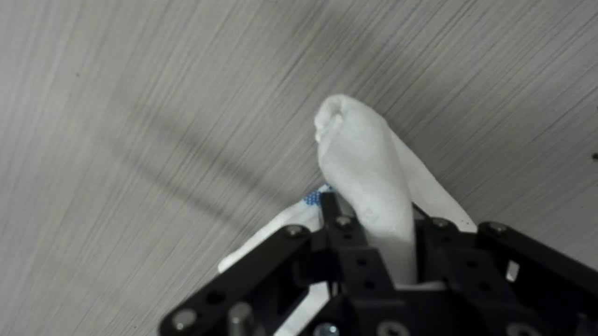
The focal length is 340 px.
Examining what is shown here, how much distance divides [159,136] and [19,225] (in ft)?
0.38

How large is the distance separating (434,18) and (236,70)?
85mm

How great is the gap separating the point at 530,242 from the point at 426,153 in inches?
2.34

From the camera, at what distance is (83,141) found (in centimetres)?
17.4

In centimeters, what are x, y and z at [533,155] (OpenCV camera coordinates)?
(10.8, -0.6, 15.9)

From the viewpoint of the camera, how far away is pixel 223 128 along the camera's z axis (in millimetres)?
166

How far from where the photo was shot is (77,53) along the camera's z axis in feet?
0.50

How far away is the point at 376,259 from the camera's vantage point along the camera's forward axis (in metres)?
0.10

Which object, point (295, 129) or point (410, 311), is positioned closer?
point (410, 311)

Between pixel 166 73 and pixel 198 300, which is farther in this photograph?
pixel 166 73

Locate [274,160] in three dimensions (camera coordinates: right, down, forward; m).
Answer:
(-0.013, -0.004, 0.173)

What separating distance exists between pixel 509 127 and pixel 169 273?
20.7 centimetres

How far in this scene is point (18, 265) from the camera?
22.3 cm

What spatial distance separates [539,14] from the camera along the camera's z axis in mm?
132

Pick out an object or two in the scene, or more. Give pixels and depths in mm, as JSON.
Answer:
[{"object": "towel", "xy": [364, 158], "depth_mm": 142}]

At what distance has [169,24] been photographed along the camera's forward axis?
144 millimetres

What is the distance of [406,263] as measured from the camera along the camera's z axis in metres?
0.13

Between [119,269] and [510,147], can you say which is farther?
[119,269]
